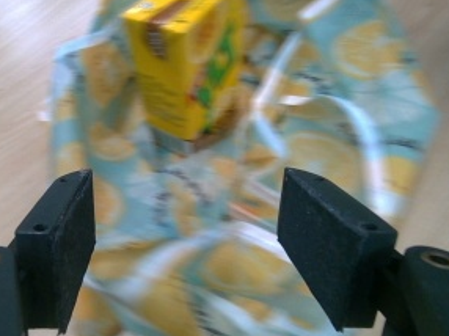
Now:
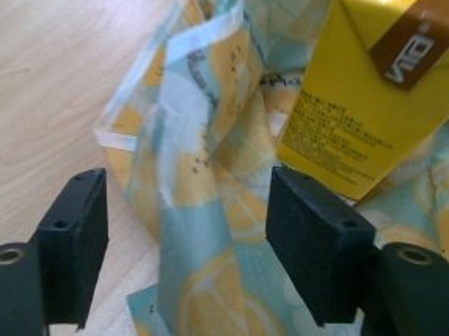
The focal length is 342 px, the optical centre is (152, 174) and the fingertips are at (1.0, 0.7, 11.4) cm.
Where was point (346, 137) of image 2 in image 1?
[162, 94]
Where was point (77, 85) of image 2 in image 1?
[34, 97]
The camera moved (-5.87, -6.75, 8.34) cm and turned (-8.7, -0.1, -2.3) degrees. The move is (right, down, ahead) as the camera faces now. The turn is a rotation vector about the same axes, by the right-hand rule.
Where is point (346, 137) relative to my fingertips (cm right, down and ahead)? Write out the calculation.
Match in image 1: (162, 94)
Lens distortion: small
With the camera's turn undone = (162, 94) rotated by (8.7, 0.1, 2.3) degrees = (168, 37)
Disparity in x = 168 - 346 = -178 px
Pixels from centre = 168 - 152 = 16 px
Depth = (focal length * move right - pixels from centre * move ahead) / disparity = (342 * (-5.87) - 16 * 8.34) / (-178) = (-2007.54 - 133.44) / (-178) = -2140.98 / (-178) = 12.0 cm
Right of the camera = (x - centre x) * depth / focal length = (346 - 152) * 12.0 / 342 = 6.8 cm
Down from the camera = (y - centre y) * depth / focal length = (137 - 174) * 12.0 / 342 = -1.3 cm
Offset = (right, down, depth) - fingertips = (6.8, -1.3, 12.0) - (1.0, 0.7, 11.4) = (5.8, -2.0, 0.6) cm
Is that point where the fingertips would close? no
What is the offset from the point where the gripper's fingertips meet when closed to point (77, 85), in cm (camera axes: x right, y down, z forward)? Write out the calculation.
Match in image 1: (34, 97)
Lens distortion: small
With the camera's turn undone = (34, 97) rotated by (8.7, 0.1, 2.3) degrees = (33, 35)
Disparity in y = 35 - 85 = -50 px
Pixels from centre = 35 - 174 = -139 px
Depth = (focal length * move down - pixels from centre * move ahead) / disparity = (342 * (-6.75) - (-139) * 8.34) / (-50) = (-2308.5 - (-1159.26)) / (-50) = -1149.24 / (-50) = 23.0 cm
Right of the camera = (x - centre x) * depth / focal length = (77 - 152) * 23.0 / 342 = -5.0 cm
Down from the camera = (y - centre y) * depth / focal length = (85 - 174) * 23.0 / 342 = -6.0 cm
Offset = (right, down, depth) - fingertips = (-5.0, -6.0, 23.0) - (1.0, 0.7, 11.4) = (-6.0, -6.7, 11.6) cm
Is that point where the fingertips would close? no
